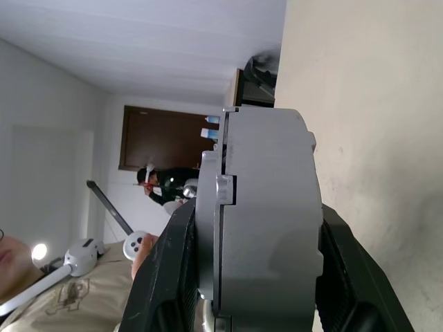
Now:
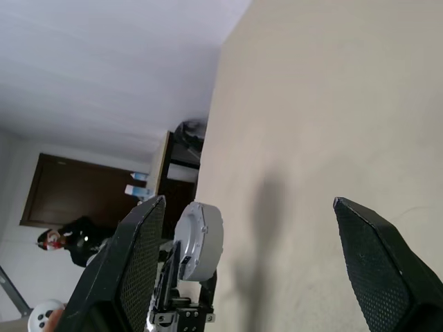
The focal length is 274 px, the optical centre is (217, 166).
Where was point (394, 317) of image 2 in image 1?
on the gripper
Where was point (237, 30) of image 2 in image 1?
out of view
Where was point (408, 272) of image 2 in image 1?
on the gripper
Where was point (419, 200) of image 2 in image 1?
out of view
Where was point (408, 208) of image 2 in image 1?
out of view
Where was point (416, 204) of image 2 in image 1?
out of view
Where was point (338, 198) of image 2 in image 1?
on the gripper
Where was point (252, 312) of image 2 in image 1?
hidden
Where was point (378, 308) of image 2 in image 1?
on the gripper
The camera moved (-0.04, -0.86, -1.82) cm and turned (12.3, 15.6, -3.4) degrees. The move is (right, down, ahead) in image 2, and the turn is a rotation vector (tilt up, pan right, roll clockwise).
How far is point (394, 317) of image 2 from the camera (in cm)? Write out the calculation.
Same point in image 1: it moves with the camera, so can't triangulate
Estimated depth ≈ 6.6 cm
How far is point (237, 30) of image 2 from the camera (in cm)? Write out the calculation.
Same point in image 1: out of view, so can't triangulate
Estimated depth ≈ 64.7 cm
